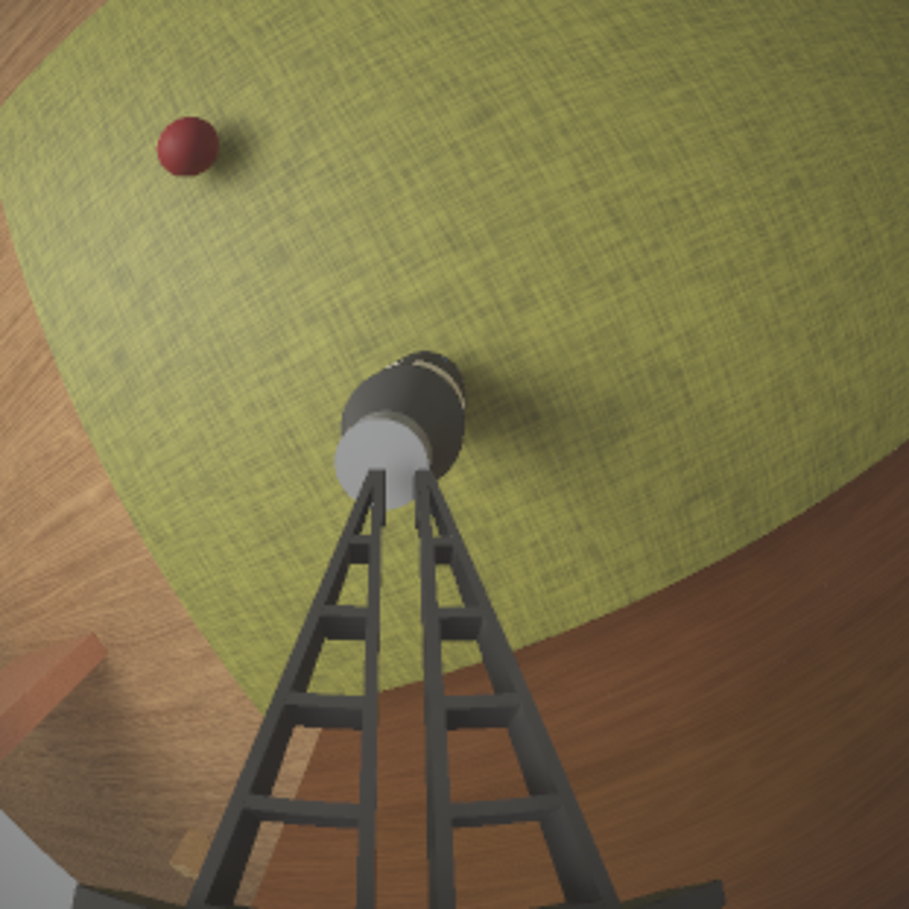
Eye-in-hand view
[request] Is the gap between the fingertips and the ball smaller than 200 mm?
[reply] No
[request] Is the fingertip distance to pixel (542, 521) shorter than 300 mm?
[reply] Yes
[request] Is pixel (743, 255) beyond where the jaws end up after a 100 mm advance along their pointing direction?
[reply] Yes
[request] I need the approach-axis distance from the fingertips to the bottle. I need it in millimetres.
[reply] Around 12 mm forward.
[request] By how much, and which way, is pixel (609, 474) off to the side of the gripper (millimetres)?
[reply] My estimate is 138 mm right.
